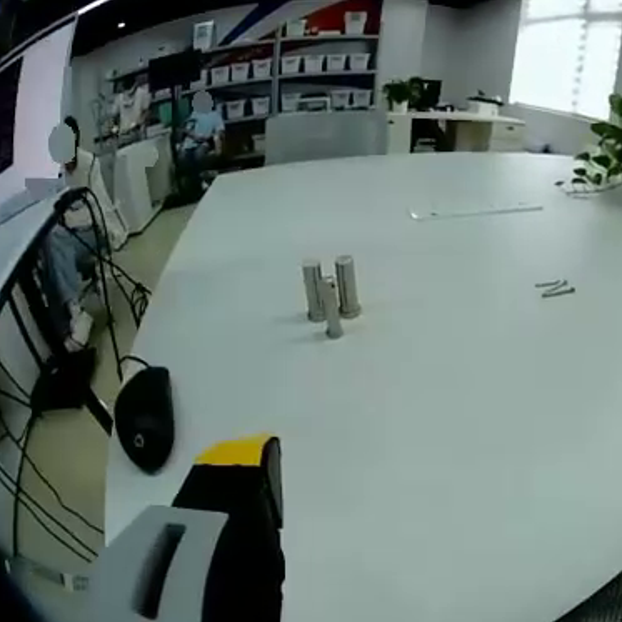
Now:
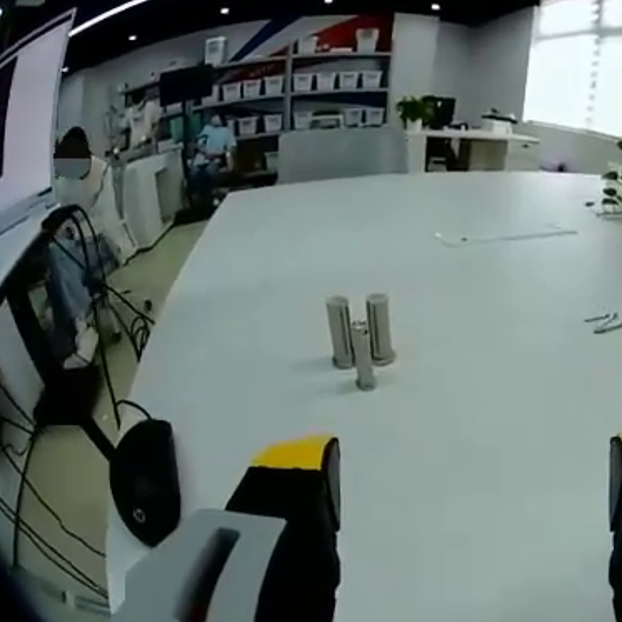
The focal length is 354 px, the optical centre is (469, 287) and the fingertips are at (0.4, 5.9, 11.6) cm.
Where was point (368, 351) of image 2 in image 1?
[337, 305]
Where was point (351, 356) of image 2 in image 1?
[322, 310]
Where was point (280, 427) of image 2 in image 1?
[260, 373]
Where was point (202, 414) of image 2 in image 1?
[195, 367]
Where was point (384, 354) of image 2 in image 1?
[351, 308]
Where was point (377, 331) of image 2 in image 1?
[345, 288]
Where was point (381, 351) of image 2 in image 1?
[348, 305]
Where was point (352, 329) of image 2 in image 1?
[322, 284]
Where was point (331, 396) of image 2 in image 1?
[303, 344]
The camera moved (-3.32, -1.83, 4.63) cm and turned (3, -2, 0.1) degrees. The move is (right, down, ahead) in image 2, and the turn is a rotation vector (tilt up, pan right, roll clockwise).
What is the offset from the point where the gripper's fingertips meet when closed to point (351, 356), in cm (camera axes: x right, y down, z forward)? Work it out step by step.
Same point in image 1: (322, 310)
Lens distortion: small
With the camera's turn undone = (322, 310) rotated by (-3, 2, -0.1) degrees = (336, 328)
Shift in y = 328 − 356 = -28 px
Pixels from centre = 328 − 287 = 41 px
Depth = (focal length × move down − pixels from centre × move ahead) / shift = (354 × (-1.83) − 41 × 4.63) / (-28) = (-647.82 − 189.83) / (-28) = -837.65 / (-28) = 29.9 cm
Right of the camera ≈ -10.6 cm
Down from the camera ≈ 6.2 cm
Offset = (right, down, depth) − fingertips = (-10.6, 6.2, 29.9) − (0.4, 5.9, 11.6) = (-11.0, 0.3, 18.3) cm
Is that point where the fingertips would close? no
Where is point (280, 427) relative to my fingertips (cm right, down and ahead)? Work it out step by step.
Same point in image 1: (260, 373)
Lens distortion: too large to triangulate
Depth by eye ≈ 23.1 cm
Right of the camera ≈ -14.6 cm
Down from the camera ≈ 10.9 cm
Offset = (right, down, depth) − fingertips = (-14.6, 10.9, 23.1) − (0.4, 5.9, 11.6) = (-15.0, 5.0, 11.5) cm
Is that point where the fingertips would close? no
